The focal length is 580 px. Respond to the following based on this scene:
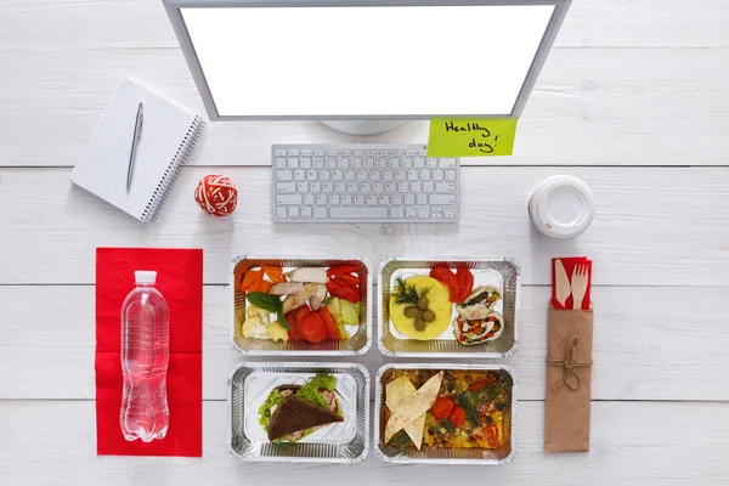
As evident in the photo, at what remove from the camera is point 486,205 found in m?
1.02

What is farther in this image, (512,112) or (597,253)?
(597,253)

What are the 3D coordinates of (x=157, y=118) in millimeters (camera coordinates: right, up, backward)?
(-354, 213, -998)

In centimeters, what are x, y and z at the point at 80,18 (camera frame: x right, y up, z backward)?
(-49, 39, -102)

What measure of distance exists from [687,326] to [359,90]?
2.45 feet

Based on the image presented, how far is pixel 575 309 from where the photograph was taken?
1.01 meters

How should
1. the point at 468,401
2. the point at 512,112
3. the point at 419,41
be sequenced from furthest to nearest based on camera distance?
the point at 468,401, the point at 512,112, the point at 419,41

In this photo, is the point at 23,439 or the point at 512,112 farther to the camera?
the point at 23,439

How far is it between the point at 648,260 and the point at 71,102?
105cm

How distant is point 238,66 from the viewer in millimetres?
646

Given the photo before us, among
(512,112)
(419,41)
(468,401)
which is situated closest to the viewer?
(419,41)

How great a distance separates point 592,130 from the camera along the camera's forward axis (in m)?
1.01

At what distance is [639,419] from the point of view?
104 centimetres

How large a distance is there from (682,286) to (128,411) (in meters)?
1.00

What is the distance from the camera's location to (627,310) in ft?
3.37

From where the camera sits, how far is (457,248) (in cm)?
102

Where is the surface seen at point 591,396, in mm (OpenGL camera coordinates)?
(400, -272, -1030)

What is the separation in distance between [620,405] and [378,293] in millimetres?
478

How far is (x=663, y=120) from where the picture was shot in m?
1.01

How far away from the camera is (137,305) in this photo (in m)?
1.03

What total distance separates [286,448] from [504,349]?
42cm

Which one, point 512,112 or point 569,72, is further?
point 569,72

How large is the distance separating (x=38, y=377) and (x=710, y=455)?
1210mm
